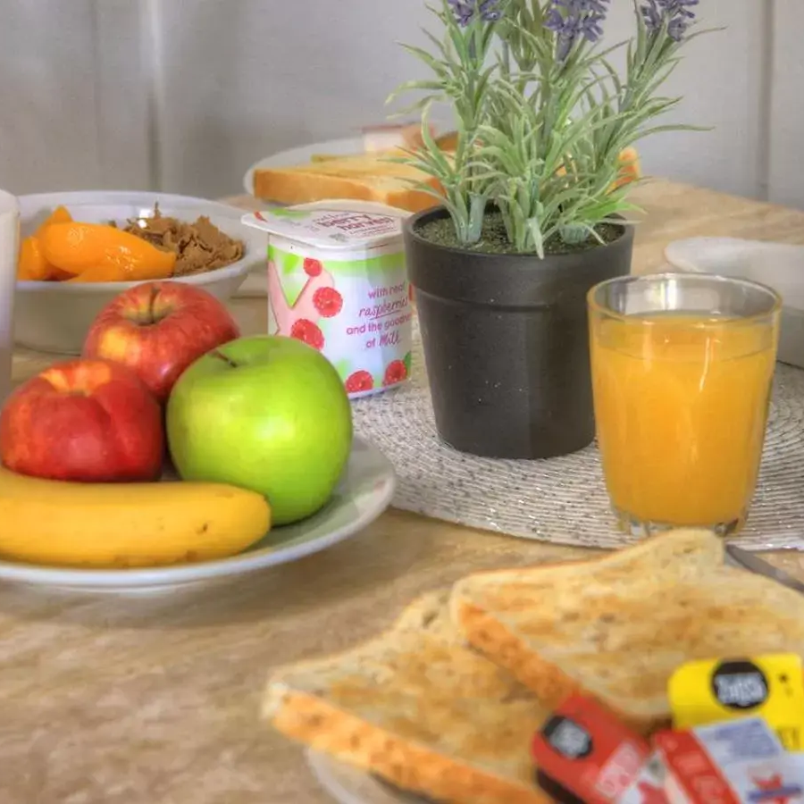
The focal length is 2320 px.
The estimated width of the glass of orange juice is sixty-five millimetres.
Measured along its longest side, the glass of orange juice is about ninety-four millimetres.
